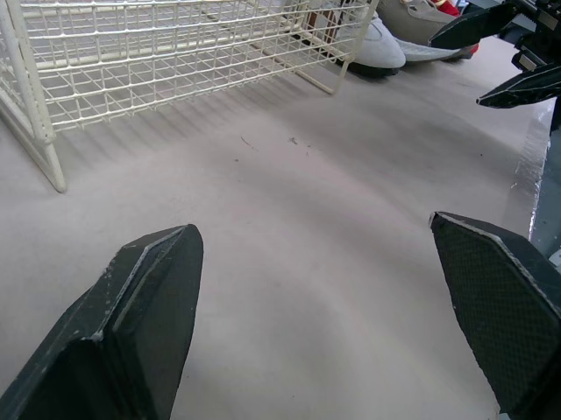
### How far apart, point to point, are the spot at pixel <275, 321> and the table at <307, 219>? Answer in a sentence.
A string stretched from the spot at pixel <275, 321> to the table at <307, 219> would measure 6.4 centimeters.

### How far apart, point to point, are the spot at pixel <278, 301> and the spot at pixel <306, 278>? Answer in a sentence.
A string stretched from the spot at pixel <278, 301> to the spot at pixel <306, 278> would measure 1.9 centimeters.

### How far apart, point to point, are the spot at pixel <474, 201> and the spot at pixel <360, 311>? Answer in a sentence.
A string stretched from the spot at pixel <474, 201> to the spot at pixel <360, 311> would measure 14.3 centimeters.

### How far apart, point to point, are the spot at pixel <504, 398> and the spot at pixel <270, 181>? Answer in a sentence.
A string stretched from the spot at pixel <504, 398> to the spot at pixel <270, 181> would measure 15.5 centimeters.

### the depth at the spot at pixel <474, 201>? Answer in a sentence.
From where the picture was taken, the spot at pixel <474, 201> is about 24.0 centimeters away.

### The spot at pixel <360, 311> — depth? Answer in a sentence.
The spot at pixel <360, 311> appears at a camera distance of 15.2 centimeters.

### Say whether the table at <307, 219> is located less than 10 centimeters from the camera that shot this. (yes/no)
no

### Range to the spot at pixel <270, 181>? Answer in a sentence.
The camera is separated from the spot at pixel <270, 181> by 20.4 centimeters.

